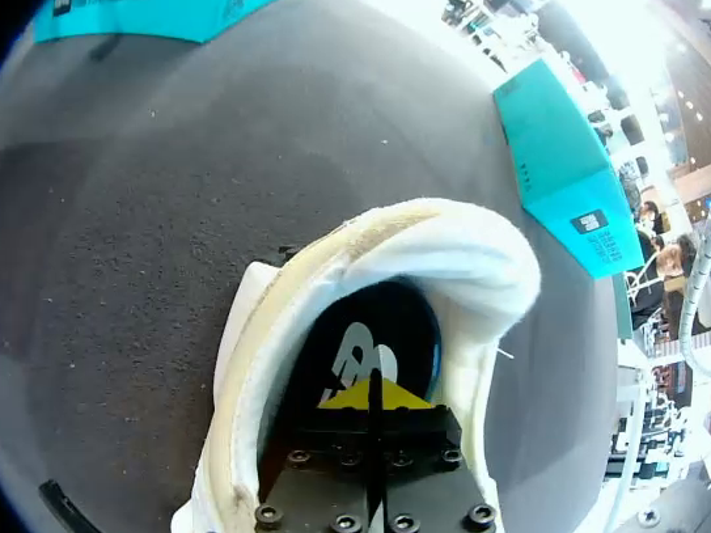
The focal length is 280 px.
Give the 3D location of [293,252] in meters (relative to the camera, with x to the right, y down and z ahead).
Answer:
(-0.035, -0.008, 0.155)

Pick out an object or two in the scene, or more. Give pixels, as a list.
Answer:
- dark insole [371,339]

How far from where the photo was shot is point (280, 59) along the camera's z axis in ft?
0.63

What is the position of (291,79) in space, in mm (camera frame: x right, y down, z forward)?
(-58, -160, 192)

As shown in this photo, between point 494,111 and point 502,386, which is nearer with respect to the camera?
point 502,386

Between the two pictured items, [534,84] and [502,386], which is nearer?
[502,386]

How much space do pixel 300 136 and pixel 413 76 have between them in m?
0.21

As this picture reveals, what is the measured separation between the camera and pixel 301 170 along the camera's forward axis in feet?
0.57

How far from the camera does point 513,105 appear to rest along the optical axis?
35.7 centimetres

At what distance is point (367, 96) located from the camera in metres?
0.23

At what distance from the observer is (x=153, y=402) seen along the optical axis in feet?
0.32

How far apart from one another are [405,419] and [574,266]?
476 mm

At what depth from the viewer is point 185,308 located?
0.12 m

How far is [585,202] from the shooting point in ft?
0.86

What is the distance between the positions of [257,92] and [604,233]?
0.49 metres

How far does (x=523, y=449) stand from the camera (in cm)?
20.5

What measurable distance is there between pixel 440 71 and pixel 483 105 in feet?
0.31
